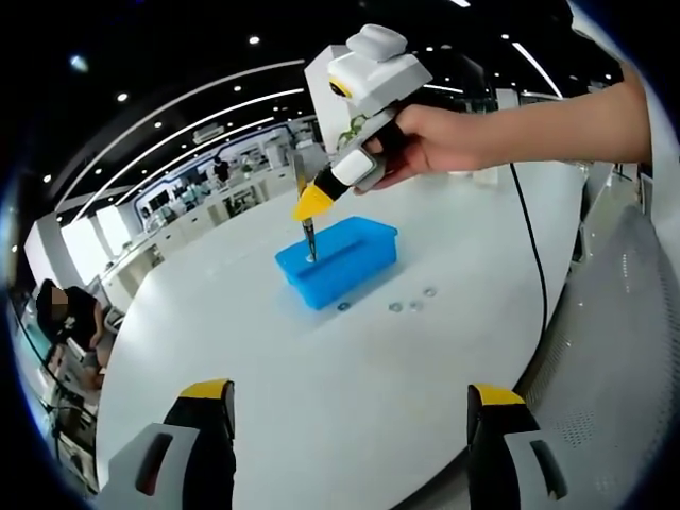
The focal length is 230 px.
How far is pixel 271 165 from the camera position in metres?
2.781

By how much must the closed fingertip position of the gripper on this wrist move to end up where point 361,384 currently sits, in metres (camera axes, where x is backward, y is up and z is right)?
(-0.087, -0.051, 0.006)

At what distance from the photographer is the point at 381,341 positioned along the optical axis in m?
0.240

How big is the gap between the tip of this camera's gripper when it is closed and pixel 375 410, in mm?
92

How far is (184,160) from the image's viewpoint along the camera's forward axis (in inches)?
133.01

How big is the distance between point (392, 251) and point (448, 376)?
0.209 metres

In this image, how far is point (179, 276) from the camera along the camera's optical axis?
0.572m

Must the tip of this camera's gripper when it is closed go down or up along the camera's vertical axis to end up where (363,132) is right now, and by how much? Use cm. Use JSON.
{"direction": "up", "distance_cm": 17.2}

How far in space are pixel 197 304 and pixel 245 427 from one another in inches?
13.15

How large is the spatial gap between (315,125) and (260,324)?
5.385 metres

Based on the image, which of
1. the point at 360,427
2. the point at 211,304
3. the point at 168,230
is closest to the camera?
the point at 360,427

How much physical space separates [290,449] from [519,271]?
1.187ft

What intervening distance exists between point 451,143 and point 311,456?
11.59 inches

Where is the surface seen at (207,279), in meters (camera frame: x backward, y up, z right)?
(-0.482, -0.015, -0.365)

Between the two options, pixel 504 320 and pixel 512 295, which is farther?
pixel 512 295

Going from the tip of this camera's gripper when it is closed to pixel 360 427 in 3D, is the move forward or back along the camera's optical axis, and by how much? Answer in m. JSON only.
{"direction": "forward", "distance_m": 0.051}

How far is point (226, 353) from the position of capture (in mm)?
273

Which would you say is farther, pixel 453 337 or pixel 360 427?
pixel 453 337

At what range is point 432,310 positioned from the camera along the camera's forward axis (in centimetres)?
25.6

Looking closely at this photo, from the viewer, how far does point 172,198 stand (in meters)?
3.393

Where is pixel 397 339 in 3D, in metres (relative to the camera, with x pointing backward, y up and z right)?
(-0.237, -0.073, 0.050)

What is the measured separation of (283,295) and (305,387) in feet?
0.578

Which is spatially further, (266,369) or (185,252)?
(185,252)

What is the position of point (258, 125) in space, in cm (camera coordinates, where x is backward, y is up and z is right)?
(-380.8, 323.8, -204.7)

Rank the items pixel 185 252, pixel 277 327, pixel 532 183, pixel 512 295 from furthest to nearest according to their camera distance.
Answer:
pixel 185 252 → pixel 532 183 → pixel 277 327 → pixel 512 295

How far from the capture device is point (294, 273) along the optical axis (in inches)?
14.87

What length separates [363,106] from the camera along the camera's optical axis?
0.147m
